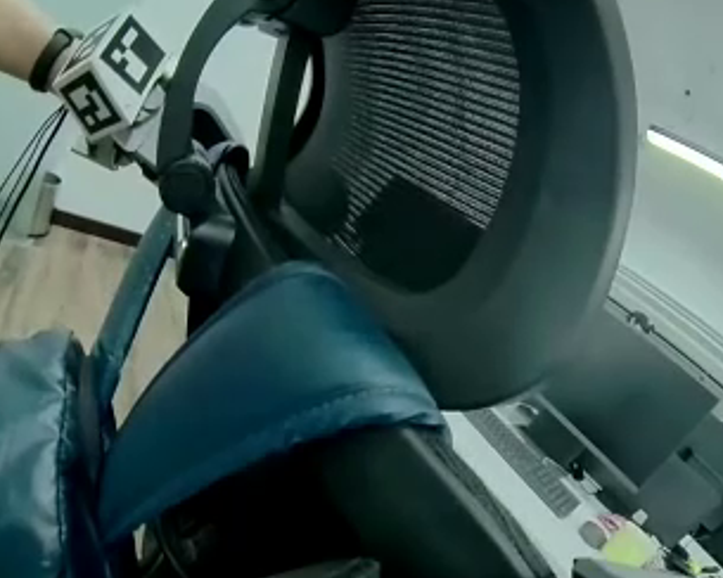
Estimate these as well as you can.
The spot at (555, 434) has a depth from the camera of 82.3 centimetres.
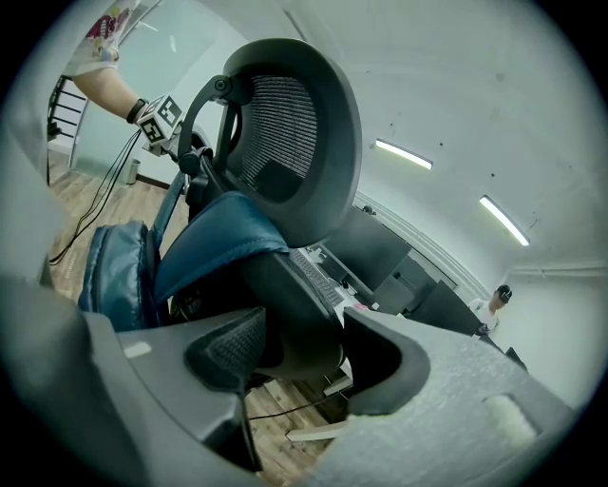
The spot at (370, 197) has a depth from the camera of 317.6 centimetres.
